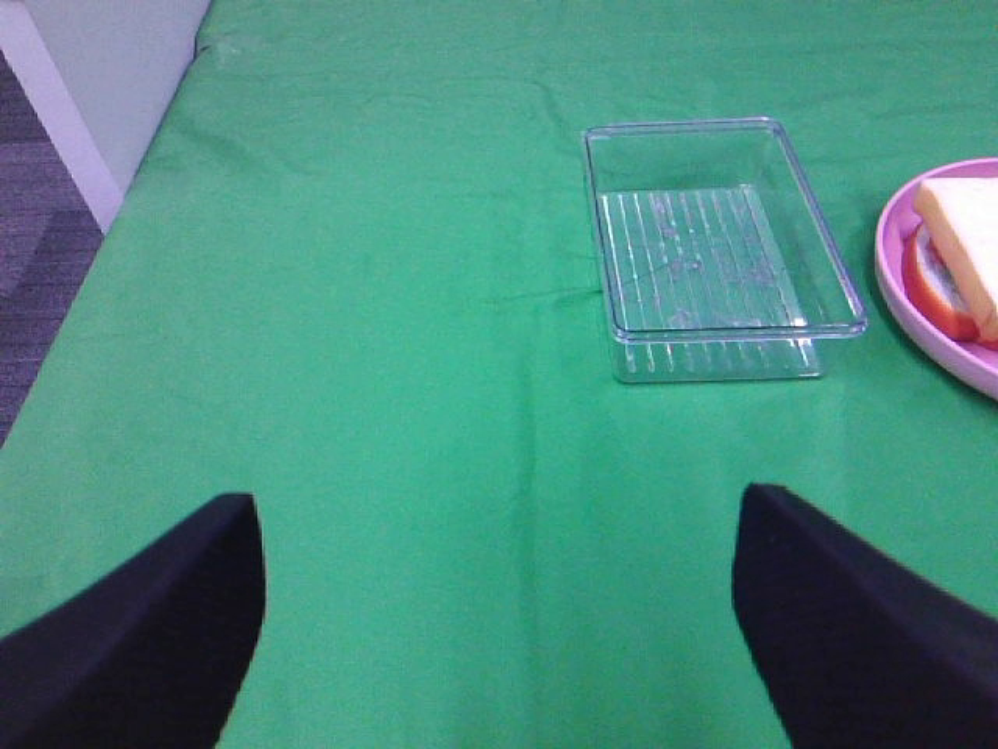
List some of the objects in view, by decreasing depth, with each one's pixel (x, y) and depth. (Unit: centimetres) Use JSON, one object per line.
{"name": "bread slice", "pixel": [928, 284], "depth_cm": 45.8}
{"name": "bread slice", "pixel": [959, 216], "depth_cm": 45.1}
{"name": "pink plate", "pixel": [972, 364], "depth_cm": 41.5}

